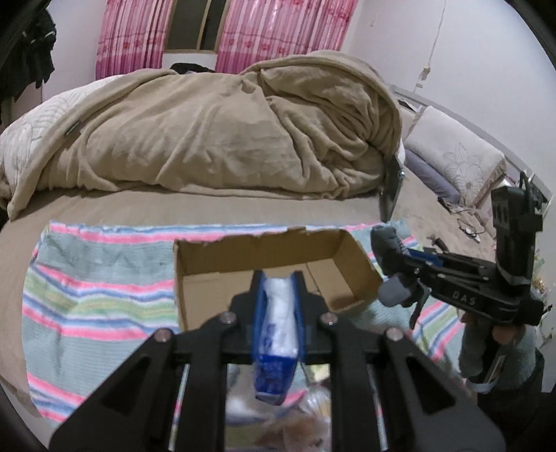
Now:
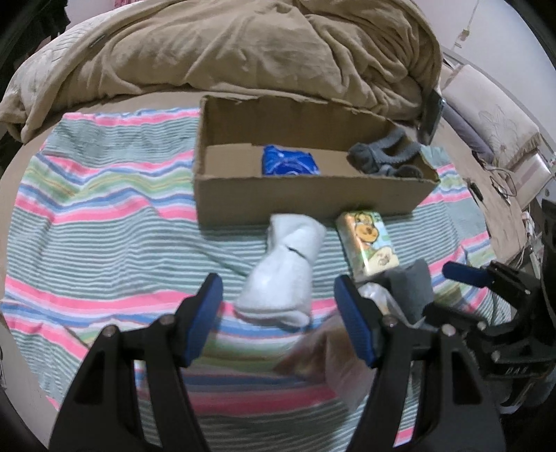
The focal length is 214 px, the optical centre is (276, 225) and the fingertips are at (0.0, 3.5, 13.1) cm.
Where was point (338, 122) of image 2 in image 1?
[293, 246]
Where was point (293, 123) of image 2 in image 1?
[254, 252]
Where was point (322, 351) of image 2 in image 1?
[282, 436]
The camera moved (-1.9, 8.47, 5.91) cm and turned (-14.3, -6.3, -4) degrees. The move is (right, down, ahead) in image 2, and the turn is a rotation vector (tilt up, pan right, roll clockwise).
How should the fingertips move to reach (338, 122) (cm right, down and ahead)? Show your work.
Match in image 1: (293, 246)
Lens distortion: too large to triangulate
Depth by eye: about 24.0 cm
Right of the camera: about 7.8 cm
Down from the camera: about -12.9 cm
From the fingertips = (right, down, depth) - fingertips = (7.8, -12.9, 24.0) - (0.0, 3.5, 13.1) = (7.8, -16.4, 10.9) cm
Between the fingers? no
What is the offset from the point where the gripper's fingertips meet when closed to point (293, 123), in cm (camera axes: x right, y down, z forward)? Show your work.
Match in image 1: (254, 252)
Lens distortion: too large to triangulate
Depth by eye: about 23.2 cm
Right of the camera: about 2.0 cm
Down from the camera: about -12.0 cm
From the fingertips = (right, down, depth) - fingertips = (2.0, -12.0, 23.2) - (0.0, 3.5, 13.1) = (2.0, -15.5, 10.1) cm
Between the fingers? no
